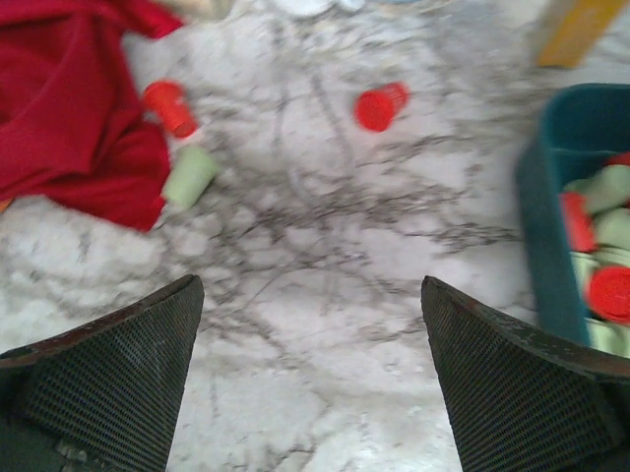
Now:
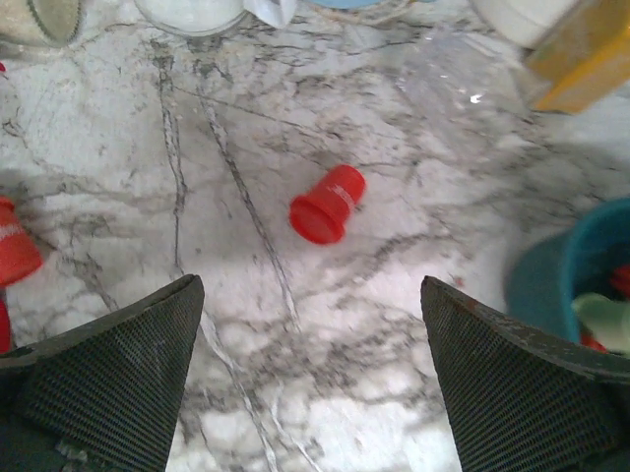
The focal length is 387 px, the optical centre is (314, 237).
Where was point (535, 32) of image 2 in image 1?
[538, 13]
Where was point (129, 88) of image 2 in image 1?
[254, 45]
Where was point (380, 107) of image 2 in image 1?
[421, 59]
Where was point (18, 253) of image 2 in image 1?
[184, 115]
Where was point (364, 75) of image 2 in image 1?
[411, 42]
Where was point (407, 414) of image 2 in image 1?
[433, 248]
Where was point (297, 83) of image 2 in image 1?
[365, 44]
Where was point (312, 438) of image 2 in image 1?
[361, 254]
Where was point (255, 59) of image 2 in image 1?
[337, 31]
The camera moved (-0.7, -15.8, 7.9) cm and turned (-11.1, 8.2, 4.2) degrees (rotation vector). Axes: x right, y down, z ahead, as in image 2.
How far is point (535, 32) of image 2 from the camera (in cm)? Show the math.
Same point in image 1: (538, 13)
Lens distortion: small
With the camera's turn undone = (538, 13) rotated by (11.1, -8.2, -4.2) degrees = (475, -95)
Shift in y = -95 - 32 = -127 px
Pixels from centre = -95 - 237 = -332 px
Depth = (focal length × move down - pixels from centre × move ahead) / shift = (387 × (-15.8) - (-332) × 7.9) / (-127) = (-6114.6 - (-2622.8)) / (-127) = -3491.8 / (-127) = 27.5 cm
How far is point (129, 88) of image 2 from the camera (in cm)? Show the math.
Same point in image 1: (254, 45)
Lens distortion: small
With the camera's turn undone = (254, 45) rotated by (11.1, -8.2, -4.2) degrees = (164, -62)
Shift in y = -62 - 88 = -150 px
Pixels from centre = -62 - 237 = -299 px
Depth = (focal length × move down - pixels from centre × move ahead) / shift = (387 × (-15.8) - (-299) × 7.9) / (-150) = (-6114.6 - (-2362.1)) / (-150) = -3752.5 / (-150) = 25.0 cm
